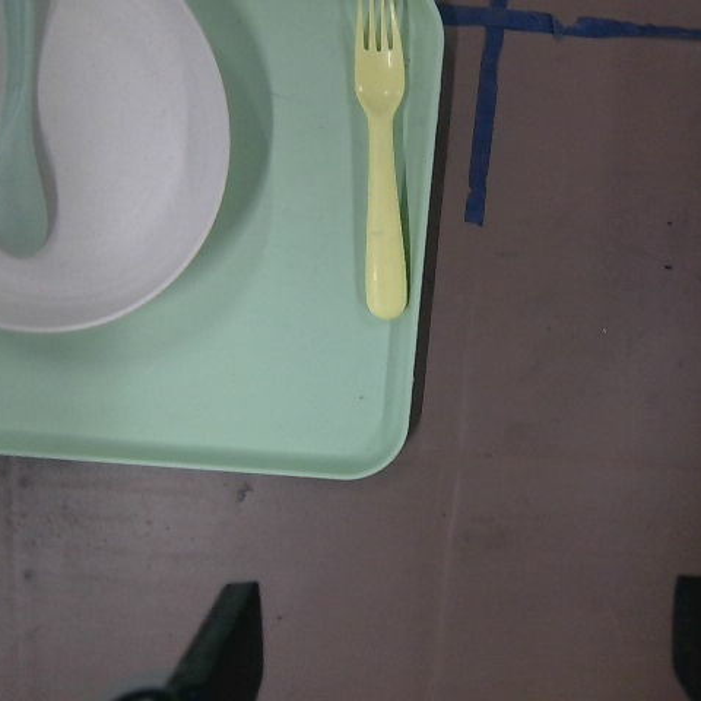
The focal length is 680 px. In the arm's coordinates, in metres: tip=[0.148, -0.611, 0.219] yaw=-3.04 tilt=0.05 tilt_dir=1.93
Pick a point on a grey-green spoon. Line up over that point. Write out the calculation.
Grey-green spoon: pixel (9, 181)
Where the gripper would land: (431, 398)
Offset right in the image ≈ -0.213 m
Offset up in the image ≈ 0.121 m
Image right, in the arm's axes = (cos(yaw), sin(yaw)) = (cos(-3.04), sin(-3.04)) = (-0.995, -0.101)
Image up, in the arm's axes = (-sin(yaw), cos(yaw)) = (0.101, -0.995)
Move = offset right · image right + offset up · image up = -0.213 · (-0.995, -0.101) + 0.121 · (0.101, -0.995) = (0.224, -0.099) m
Goal = tip + move = (0.148, -0.611) + (0.224, -0.099) = (0.372, -0.710) m
Length of the move = √(0.224² + (-0.099)²) = 0.245 m
Lined up to begin with (within 0.02 m)? 0.245 ≥ 0.02, so no
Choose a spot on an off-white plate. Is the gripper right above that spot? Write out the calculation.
Off-white plate: pixel (129, 94)
Where the gripper would land: (431, 398)
Offset right in the image ≈ -0.151 m
Offset up in the image ≈ 0.164 m
Image right, in the arm's axes = (cos(yaw), sin(yaw)) = (cos(-3.04), sin(-3.04)) = (-0.995, -0.101)
Image up, in the arm's axes = (-sin(yaw), cos(yaw)) = (0.101, -0.995)
Move = offset right · image right + offset up · image up = -0.151 · (-0.995, -0.101) + 0.164 · (0.101, -0.995) = (0.167, -0.148) m
Goal = tip + move = (0.148, -0.611) + (0.167, -0.148) = (0.315, -0.759) m
Length of the move = √(0.167² + (-0.148)²) = 0.223 m
Lined up (within 0.02 m)? 0.223 ≥ 0.02, so no
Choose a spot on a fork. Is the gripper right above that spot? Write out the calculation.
Fork: pixel (378, 54)
Where the gripper would land: (431, 398)
Offset right in the image ≈ -0.025 m
Offset up in the image ≈ 0.180 m
Image right, in the arm's axes = (cos(yaw), sin(yaw)) = (cos(-3.04), sin(-3.04)) = (-0.995, -0.101)
Image up, in the arm's axes = (-sin(yaw), cos(yaw)) = (0.101, -0.995)
Move = offset right · image right + offset up · image up = -0.025 · (-0.995, -0.101) + 0.180 · (0.101, -0.995) = (0.043, -0.177) m
Goal = tip + move = (0.148, -0.611) + (0.043, -0.177) = (0.191, -0.788) m
Length of the move = √(0.043² + (-0.177)²) = 0.182 m
Lined up (within 0.02 m)? 0.182 ≥ 0.02, so no
